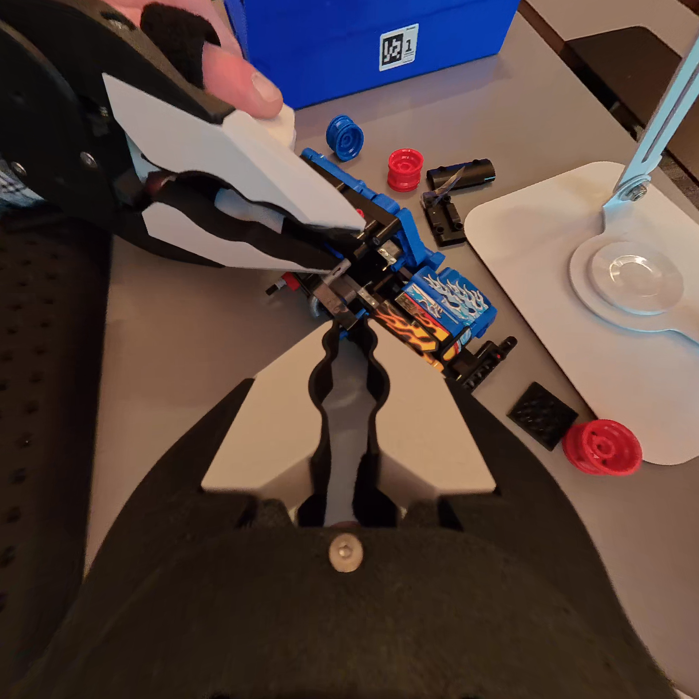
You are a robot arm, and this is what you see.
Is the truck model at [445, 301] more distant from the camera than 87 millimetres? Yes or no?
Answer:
Yes.
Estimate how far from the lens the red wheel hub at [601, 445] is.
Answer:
176 millimetres.
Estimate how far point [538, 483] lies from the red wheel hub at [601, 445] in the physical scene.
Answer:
160 millimetres.
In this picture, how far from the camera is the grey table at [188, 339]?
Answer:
231 millimetres.
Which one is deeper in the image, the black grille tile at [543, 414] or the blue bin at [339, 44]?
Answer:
The blue bin.
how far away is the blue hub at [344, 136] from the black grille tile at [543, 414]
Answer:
291 millimetres.
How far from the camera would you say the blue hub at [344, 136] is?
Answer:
278 millimetres.
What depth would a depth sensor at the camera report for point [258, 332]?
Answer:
230 millimetres.
